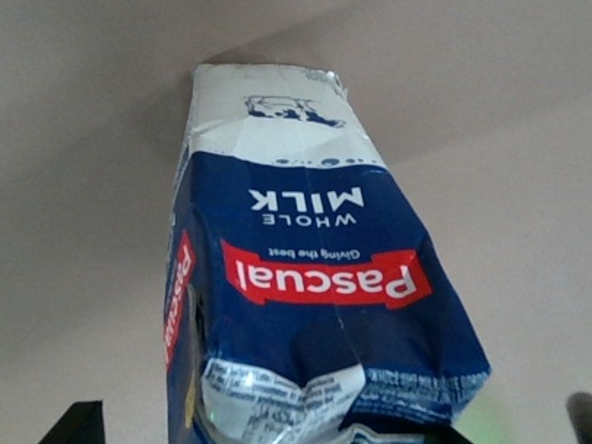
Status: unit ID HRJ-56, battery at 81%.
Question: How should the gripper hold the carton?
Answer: Gently, without squeezing it hard.

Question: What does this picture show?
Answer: A blue and white Pascual whole milk carton, seen upside down against a plain pale surface, with dark shapes at the lower edges of the picture.

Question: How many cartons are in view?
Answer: There is one carton in view.

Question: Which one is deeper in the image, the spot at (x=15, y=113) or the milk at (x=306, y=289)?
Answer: spot at (x=15, y=113)

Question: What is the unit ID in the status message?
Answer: The unit ID is HRJ-56.

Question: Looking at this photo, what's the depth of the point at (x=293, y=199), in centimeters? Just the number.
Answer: 17.4

